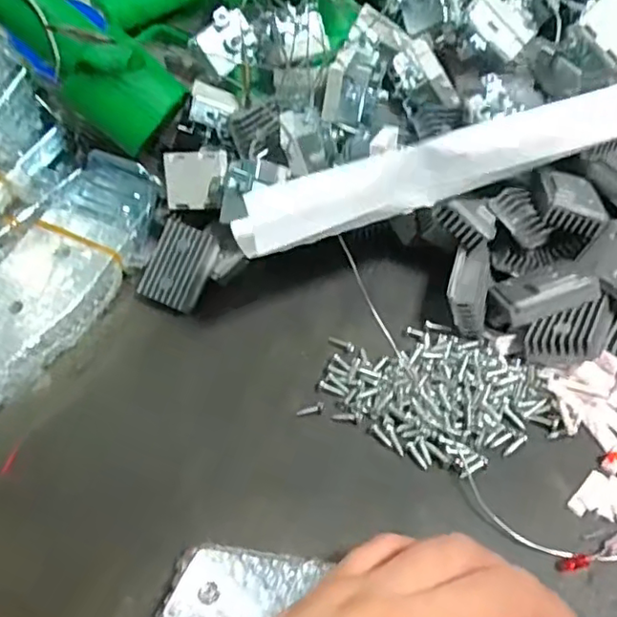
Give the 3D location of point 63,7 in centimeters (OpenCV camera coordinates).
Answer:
(-13.8, -16.9, 35.6)

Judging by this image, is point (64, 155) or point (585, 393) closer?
point (585, 393)

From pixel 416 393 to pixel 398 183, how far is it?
99mm

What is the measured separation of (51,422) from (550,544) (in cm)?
23.7

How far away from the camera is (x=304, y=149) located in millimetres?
340

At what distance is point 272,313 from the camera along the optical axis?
35.0 cm

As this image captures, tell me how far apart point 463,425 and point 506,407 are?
0.02m

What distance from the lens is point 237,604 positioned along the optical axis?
0.764 ft

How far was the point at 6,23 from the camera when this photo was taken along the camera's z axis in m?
0.35

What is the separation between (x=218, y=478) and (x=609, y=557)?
0.555 ft

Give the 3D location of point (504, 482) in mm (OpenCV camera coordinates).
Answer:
(86, 77, 273)

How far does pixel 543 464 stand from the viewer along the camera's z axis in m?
0.28

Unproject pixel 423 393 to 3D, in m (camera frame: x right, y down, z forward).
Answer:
(0.055, 0.041, 0.299)

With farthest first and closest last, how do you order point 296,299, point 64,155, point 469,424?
point 64,155, point 296,299, point 469,424

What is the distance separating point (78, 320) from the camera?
0.34 metres

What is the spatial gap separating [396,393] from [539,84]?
216 mm

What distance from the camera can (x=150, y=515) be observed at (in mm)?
273

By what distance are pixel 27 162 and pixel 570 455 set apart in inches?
13.28

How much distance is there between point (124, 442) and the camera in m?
0.30

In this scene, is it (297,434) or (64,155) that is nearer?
(297,434)

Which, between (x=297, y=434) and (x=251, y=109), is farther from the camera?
(x=251, y=109)

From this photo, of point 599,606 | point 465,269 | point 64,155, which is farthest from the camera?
point 64,155

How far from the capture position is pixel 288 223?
0.27 m
